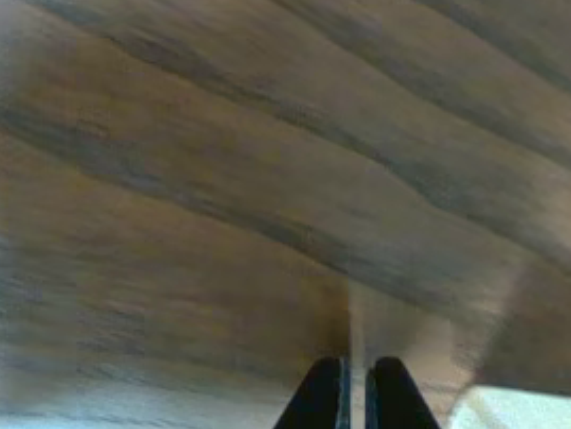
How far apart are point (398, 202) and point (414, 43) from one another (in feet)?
0.071

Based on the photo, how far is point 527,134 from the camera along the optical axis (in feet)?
0.310

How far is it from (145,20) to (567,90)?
2.29 inches

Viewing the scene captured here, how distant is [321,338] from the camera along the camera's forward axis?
3.89 inches

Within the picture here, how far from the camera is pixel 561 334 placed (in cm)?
11.0

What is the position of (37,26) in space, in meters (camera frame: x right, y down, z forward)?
(-0.026, -0.020, 0.075)

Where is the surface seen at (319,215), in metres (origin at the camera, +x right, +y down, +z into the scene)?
(0.005, 0.000, 0.091)

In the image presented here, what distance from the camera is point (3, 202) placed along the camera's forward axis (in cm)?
8.1

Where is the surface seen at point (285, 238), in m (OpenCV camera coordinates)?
(0.000, 0.003, 0.091)

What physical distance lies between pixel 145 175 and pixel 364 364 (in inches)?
1.69

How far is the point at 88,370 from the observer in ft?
0.301

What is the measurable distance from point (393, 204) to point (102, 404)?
46 mm

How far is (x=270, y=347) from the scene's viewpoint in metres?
0.097

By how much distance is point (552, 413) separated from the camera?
10.9 cm

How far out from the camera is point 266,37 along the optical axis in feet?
0.265

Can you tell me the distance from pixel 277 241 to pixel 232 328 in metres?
0.013

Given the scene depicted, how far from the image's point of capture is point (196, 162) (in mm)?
85

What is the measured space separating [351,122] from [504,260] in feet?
0.111

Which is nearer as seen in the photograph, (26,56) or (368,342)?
(26,56)

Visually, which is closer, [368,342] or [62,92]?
[62,92]
